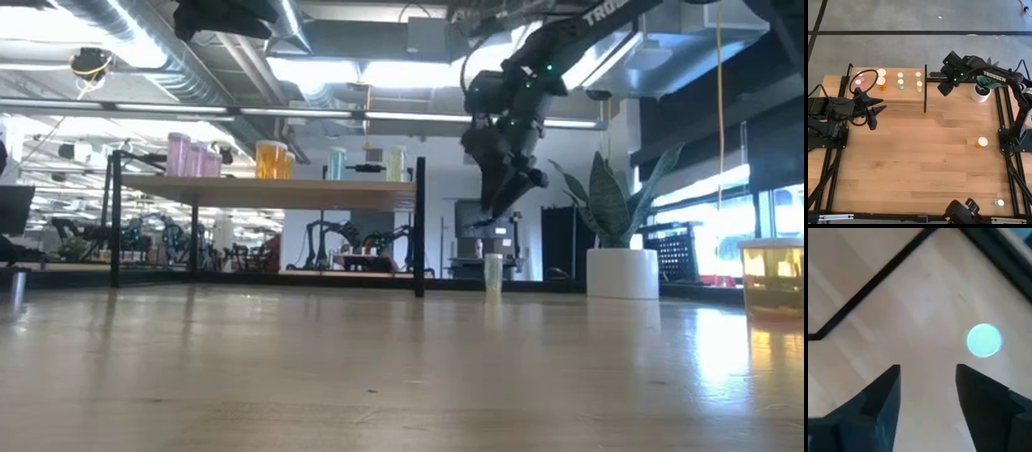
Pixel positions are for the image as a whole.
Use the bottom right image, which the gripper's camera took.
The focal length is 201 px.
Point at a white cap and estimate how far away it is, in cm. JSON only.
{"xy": [984, 340], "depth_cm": 22.5}
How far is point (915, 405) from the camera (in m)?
0.24
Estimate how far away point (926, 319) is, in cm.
23.4
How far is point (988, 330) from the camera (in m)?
0.22
